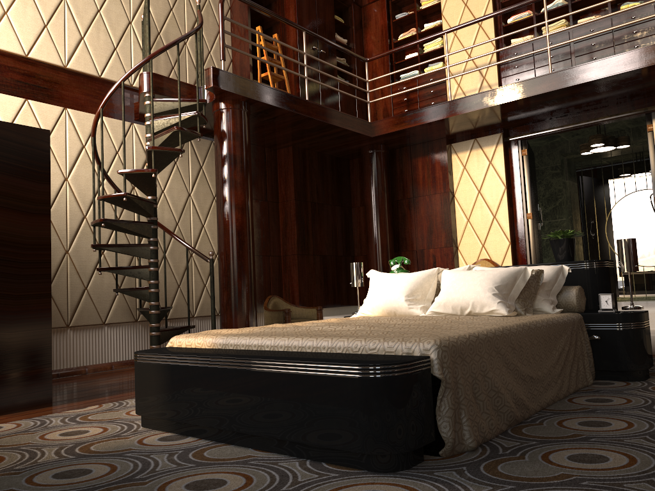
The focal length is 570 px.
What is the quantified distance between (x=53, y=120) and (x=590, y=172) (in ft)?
20.2

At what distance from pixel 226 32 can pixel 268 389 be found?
3.60 m

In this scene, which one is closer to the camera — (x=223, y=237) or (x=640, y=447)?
(x=640, y=447)

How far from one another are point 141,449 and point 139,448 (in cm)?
1

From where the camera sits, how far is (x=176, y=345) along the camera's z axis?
2655 millimetres

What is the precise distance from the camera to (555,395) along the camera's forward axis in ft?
8.29

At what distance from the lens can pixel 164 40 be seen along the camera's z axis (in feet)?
17.7

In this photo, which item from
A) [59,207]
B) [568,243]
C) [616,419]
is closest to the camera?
[616,419]

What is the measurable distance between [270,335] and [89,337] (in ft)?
9.34

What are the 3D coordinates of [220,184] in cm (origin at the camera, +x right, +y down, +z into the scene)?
(-90, -51, 474)

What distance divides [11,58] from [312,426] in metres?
4.07

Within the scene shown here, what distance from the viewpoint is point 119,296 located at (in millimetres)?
4810

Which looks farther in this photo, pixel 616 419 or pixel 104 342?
pixel 104 342

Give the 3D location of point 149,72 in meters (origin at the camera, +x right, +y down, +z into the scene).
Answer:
(-1.42, -1.38, 4.51)

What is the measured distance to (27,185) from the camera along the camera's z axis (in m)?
3.12

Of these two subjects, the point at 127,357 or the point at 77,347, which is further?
the point at 127,357

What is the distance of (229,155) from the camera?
473 cm

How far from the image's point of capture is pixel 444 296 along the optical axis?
3.06 m

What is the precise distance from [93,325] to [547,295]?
3.49 meters

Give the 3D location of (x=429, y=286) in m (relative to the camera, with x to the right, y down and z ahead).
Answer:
(0.59, 0.24, 3.29)

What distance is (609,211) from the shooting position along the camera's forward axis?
7.07m

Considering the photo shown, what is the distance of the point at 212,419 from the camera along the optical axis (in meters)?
2.11

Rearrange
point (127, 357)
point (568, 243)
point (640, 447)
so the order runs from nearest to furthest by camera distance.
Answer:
point (640, 447)
point (568, 243)
point (127, 357)
